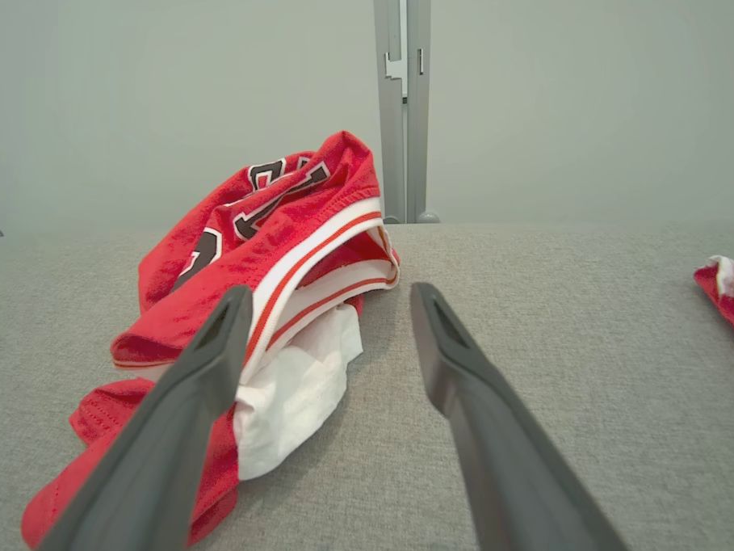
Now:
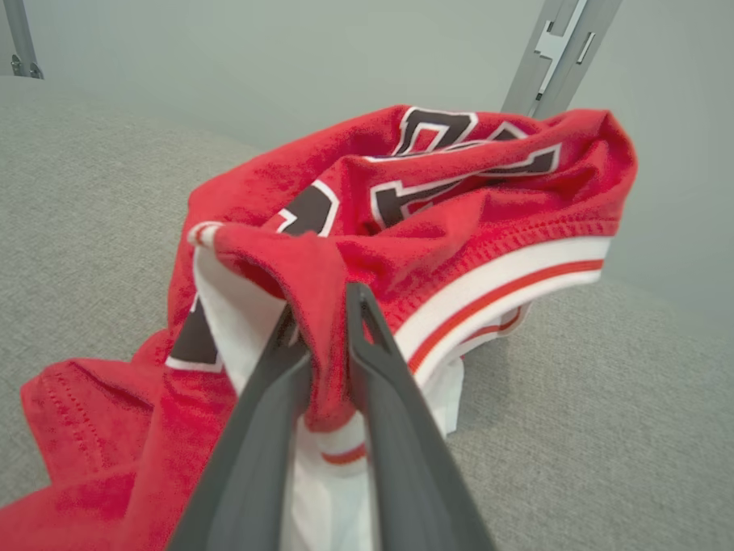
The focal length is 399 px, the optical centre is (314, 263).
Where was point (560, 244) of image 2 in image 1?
[344, 212]
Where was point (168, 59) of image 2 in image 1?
[107, 182]
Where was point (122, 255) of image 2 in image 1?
[112, 330]
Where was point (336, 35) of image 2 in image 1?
[234, 118]
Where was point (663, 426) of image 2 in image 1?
[517, 303]
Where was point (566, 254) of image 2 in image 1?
[349, 216]
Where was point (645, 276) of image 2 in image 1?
[551, 212]
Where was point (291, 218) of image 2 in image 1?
[197, 254]
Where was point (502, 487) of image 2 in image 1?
[400, 373]
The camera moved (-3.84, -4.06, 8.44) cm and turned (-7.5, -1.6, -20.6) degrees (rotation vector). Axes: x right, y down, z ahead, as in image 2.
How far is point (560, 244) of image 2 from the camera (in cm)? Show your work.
Match in image 1: (344, 212)
Lens distortion: small
Corrected for the turn = (344, 212) rotated by (7.5, 1.6, 20.6) degrees = (382, 175)
Disparity in x = 382 - 560 = -178 px
Pixels from centre = 382 - 314 = 68 px
Depth = (focal length · move right - pixels from centre · move ahead) / disparity = (399 · (-3.84) - 68 · 8.44) / (-178) = (-1532.16 - 573.92) / (-178) = -2106.08 / (-178) = 11.8 cm
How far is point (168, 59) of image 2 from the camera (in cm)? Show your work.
Match in image 1: (107, 182)
Lens distortion: small
Corrected for the turn = (107, 182) rotated by (7.5, 1.6, 20.6) degrees = (164, 59)
Disparity in x = 164 - 168 = -4 px, too small to triangulate
Depth by eye ≈ 72.4 cm
